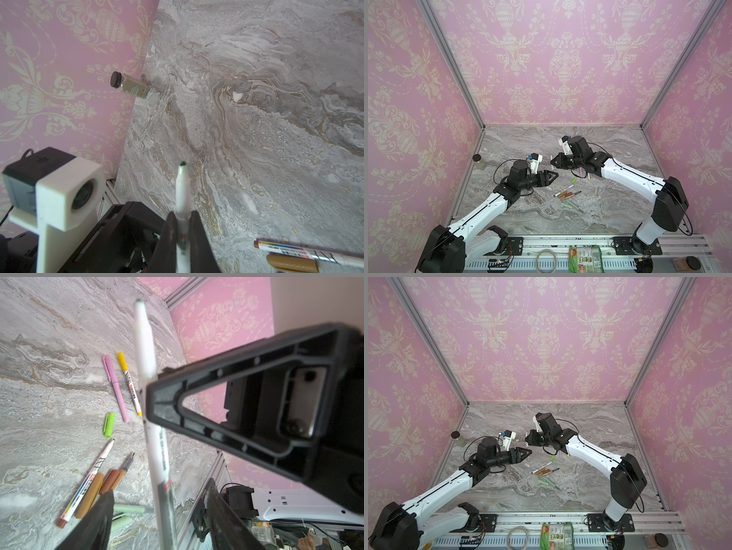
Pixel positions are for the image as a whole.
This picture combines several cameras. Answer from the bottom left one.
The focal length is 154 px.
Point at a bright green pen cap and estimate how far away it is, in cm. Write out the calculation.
Location: (109, 425)
Endpoints: (106, 437), (110, 413)
Apparent size = √((110 - 106)² + (437 - 413)²) = 24 px
Actual size ≈ 4.3 cm
Distance from the camera = focal length × actual size / apparent size = 154 × 4.3 / 24 = 27.6 cm
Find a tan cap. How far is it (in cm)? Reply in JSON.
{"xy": [90, 496], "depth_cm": 21.9}
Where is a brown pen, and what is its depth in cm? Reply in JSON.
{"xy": [113, 476], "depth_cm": 25.6}
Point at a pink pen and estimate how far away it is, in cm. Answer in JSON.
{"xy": [115, 388], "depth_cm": 31.5}
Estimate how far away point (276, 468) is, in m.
0.070
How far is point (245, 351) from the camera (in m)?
0.063
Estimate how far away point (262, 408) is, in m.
0.079
